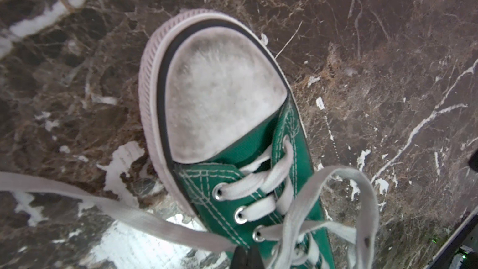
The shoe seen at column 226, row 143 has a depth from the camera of 0.099 m.
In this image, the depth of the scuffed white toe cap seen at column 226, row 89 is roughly 0.095 m.
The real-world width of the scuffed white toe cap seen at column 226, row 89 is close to 0.056 m.
